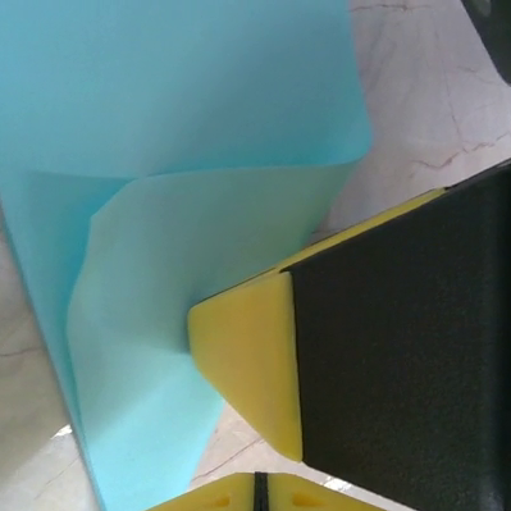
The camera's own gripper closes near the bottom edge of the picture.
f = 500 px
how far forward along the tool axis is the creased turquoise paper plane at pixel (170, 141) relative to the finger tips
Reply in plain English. Roughly 0.043 m.
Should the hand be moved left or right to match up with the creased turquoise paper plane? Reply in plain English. Pretty sure it's left.
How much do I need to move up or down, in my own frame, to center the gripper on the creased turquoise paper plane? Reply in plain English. That's 0.058 m up, gripper frame.
